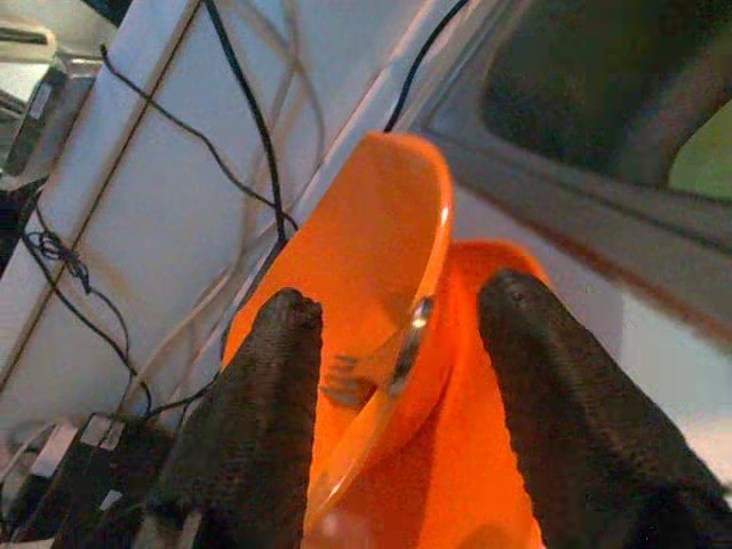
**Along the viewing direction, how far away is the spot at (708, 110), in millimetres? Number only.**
354

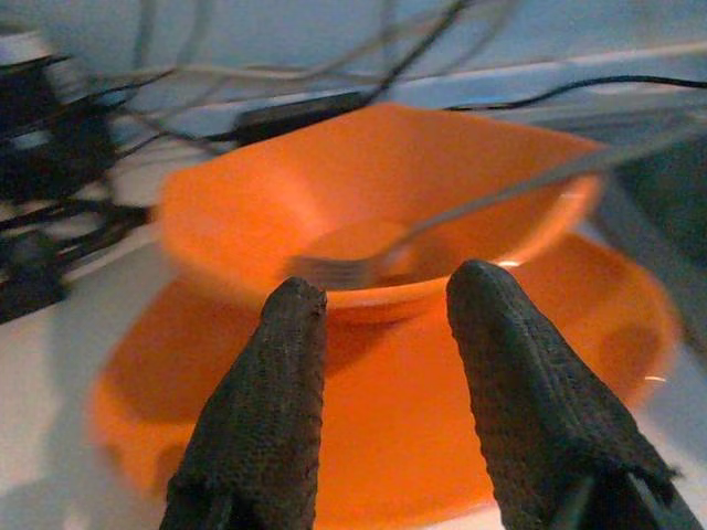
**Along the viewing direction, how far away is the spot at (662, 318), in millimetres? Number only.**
173

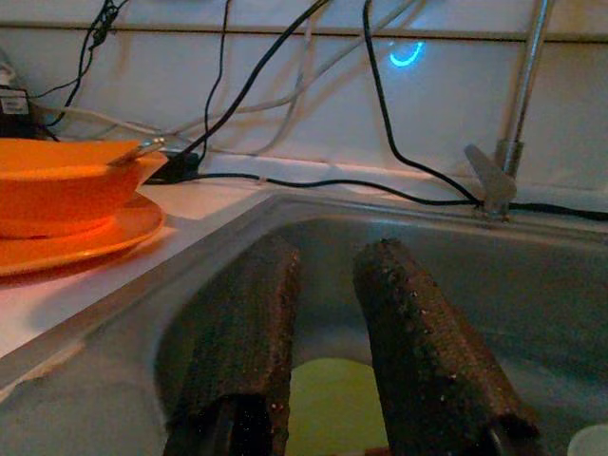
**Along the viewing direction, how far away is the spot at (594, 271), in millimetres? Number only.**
384

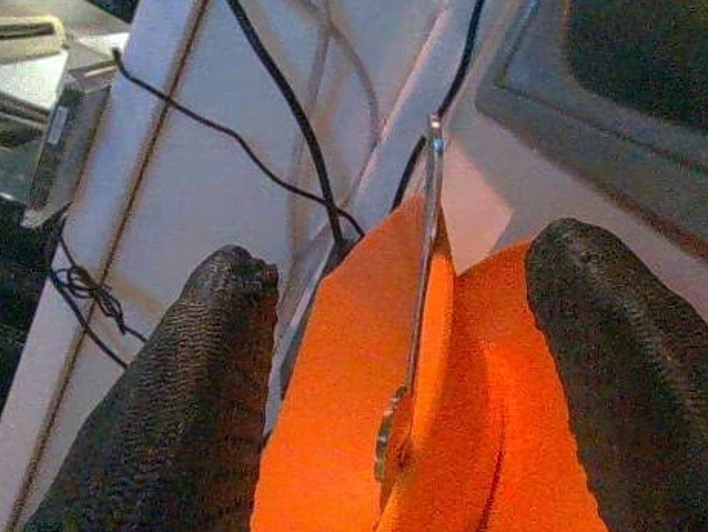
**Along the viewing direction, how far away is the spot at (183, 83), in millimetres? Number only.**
447

